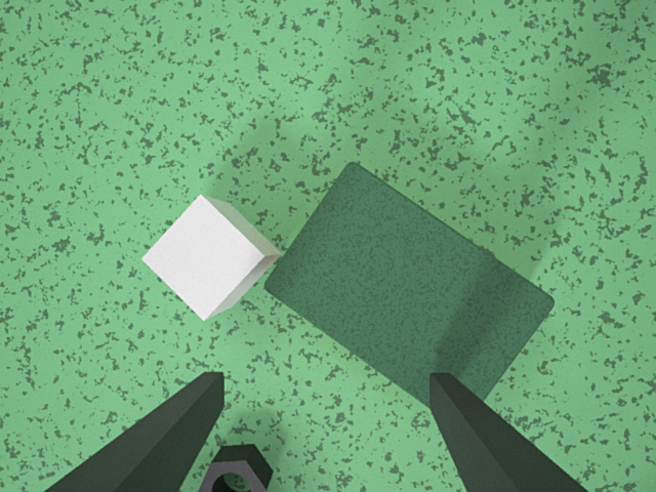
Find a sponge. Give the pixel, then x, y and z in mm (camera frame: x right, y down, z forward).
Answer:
(406,289), at (28, 16, 138)

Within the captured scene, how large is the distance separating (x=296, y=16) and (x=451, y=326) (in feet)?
0.475

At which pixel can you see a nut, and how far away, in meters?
(240, 463), 0.157 meters

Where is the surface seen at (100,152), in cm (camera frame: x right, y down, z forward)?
(-10.3, -4.3, 17.5)

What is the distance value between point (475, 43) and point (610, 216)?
0.301 ft

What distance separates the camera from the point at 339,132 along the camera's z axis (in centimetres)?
16.7

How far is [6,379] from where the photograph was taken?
0.587ft

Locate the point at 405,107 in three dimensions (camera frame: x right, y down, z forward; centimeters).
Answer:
(3.3, -6.0, 16.5)

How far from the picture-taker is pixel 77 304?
176 mm

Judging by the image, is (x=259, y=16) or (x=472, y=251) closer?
(x=472, y=251)

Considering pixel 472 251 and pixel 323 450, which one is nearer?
pixel 472 251

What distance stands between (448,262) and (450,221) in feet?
0.107

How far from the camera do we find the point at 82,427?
176mm

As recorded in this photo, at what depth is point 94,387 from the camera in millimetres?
176

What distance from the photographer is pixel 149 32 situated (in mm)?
173

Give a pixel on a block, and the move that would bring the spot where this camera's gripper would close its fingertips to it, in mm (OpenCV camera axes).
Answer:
(211, 256), offset (-41, -46, 4)

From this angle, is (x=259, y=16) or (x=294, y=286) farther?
(x=259, y=16)

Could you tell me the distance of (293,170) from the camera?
16.8cm

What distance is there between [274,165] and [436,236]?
7.7cm

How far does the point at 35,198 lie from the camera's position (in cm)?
17.7
